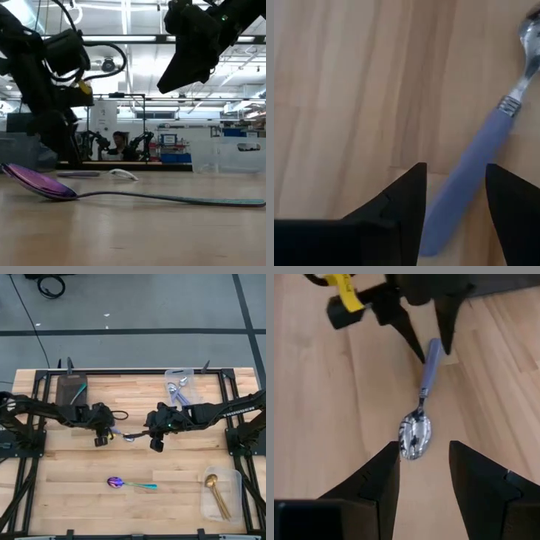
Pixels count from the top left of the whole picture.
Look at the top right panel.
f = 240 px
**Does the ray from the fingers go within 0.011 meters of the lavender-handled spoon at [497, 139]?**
Nope.

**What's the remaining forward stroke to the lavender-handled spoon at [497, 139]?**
Roughly 0.022 meters.

